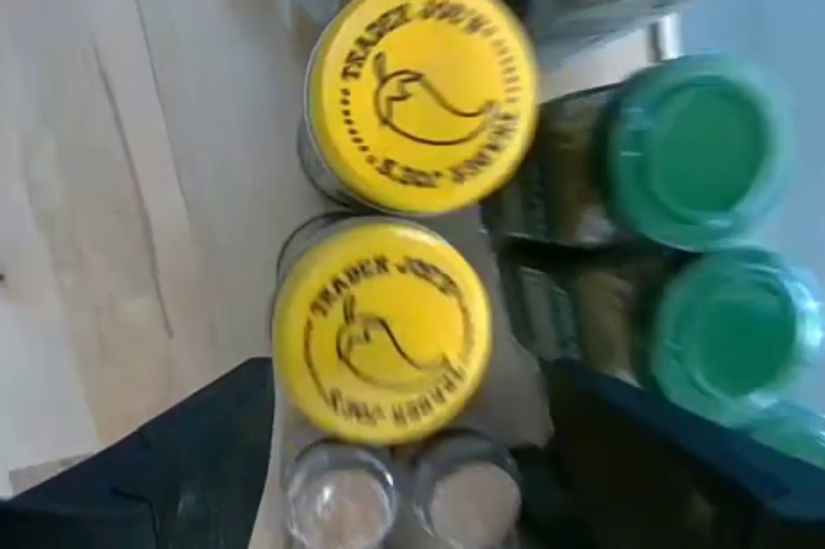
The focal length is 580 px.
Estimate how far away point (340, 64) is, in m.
0.117
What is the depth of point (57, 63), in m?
0.248
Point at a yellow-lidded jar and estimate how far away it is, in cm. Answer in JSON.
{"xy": [383, 331], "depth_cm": 12.2}
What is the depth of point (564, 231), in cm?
16.4
